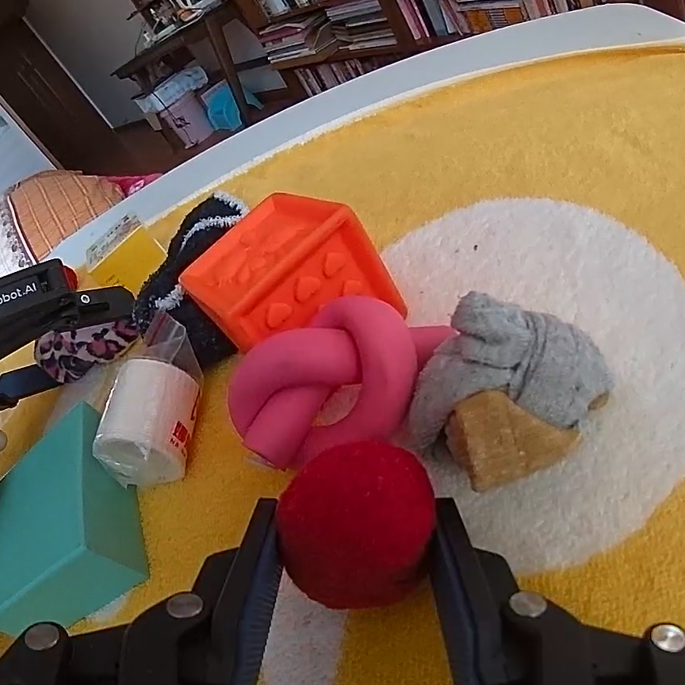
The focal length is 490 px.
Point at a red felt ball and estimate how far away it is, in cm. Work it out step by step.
Pixel: (356, 513)
Edge pixels: (278, 532), (433, 518)
Size in pixels = sqrt((433 - 278)^2 + (532 - 518)^2) = 156 px
True size: about 3.5 cm
Depth = focal length * true size / size in pixels = 490 * 3.5 / 156 = 11.0 cm
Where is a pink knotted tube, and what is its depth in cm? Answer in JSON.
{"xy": [361, 342], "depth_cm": 13.2}
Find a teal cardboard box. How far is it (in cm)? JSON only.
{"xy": [66, 534], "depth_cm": 14.8}
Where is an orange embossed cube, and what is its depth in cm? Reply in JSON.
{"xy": [294, 255], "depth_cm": 14.3}
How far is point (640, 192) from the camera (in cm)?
16.5
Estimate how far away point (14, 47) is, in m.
3.06
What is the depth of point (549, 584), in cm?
10.6
